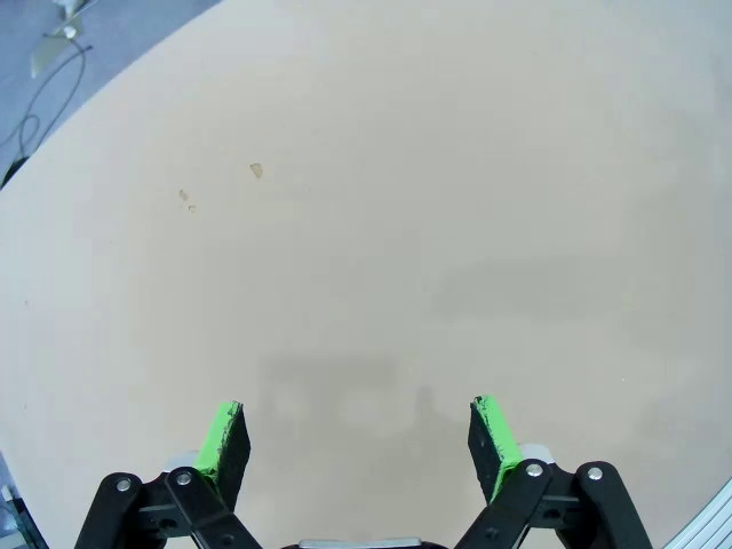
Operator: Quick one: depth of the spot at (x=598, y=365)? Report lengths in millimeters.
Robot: I'd say 225 mm.
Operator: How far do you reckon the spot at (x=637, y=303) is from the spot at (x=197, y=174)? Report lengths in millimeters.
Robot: I'd say 317 mm.
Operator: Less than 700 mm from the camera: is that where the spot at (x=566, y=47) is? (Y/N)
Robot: Y
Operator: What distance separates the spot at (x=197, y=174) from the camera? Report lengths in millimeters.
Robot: Somewhere near 280 mm.
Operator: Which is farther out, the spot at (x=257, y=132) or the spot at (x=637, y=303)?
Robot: The spot at (x=257, y=132) is deeper.
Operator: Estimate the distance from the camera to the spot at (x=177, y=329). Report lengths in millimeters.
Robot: Looks like 262 mm.
